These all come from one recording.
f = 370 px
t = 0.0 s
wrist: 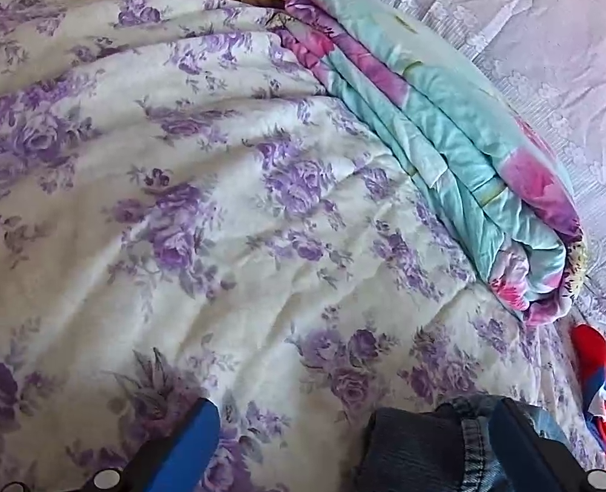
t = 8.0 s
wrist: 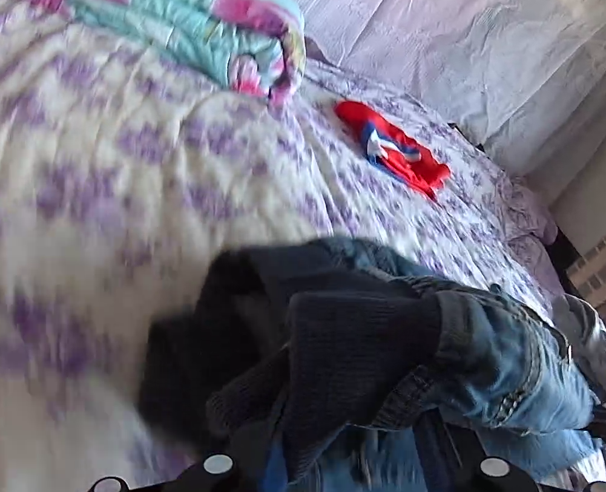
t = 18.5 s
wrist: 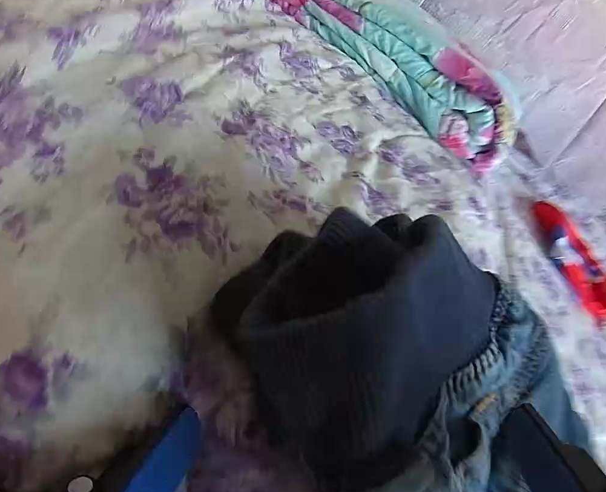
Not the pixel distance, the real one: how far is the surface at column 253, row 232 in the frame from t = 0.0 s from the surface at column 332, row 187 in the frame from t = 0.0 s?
0.085 m.
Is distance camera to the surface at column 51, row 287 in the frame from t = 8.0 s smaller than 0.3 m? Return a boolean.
True
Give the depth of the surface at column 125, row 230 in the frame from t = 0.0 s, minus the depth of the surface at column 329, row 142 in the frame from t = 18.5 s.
-0.141 m.
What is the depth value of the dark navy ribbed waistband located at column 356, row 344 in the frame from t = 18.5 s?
0.073 m.
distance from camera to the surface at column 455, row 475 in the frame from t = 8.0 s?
0.066 m.
